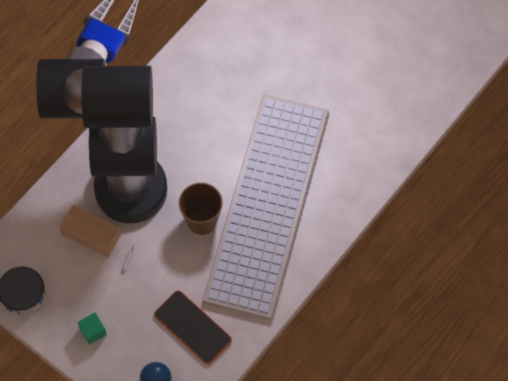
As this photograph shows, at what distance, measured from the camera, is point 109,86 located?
245.1 cm

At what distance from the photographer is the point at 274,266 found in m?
2.720

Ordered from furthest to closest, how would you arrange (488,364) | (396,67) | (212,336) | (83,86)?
(488,364), (396,67), (212,336), (83,86)

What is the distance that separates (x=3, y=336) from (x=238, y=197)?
3.225 ft

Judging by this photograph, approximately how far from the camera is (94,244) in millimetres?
2709

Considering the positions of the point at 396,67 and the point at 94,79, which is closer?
the point at 94,79

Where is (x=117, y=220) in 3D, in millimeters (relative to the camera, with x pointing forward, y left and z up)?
(2761, 254, -55)

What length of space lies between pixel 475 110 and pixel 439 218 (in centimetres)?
31.0

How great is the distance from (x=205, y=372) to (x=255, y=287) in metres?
0.179

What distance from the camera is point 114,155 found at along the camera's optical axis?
100.90 inches

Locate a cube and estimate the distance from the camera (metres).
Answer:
(92,328), 2.651 metres

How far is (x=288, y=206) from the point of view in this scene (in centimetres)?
276.7

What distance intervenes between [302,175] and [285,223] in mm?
103

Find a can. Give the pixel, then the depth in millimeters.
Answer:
(21,290), 2679 millimeters

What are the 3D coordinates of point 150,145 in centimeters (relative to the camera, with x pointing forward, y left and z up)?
(256.2, 17.8, 7.7)

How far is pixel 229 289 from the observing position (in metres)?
2.702

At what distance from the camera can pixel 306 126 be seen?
283.0 centimetres

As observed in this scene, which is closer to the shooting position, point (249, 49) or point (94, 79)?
point (94, 79)

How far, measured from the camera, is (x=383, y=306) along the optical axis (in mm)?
3544
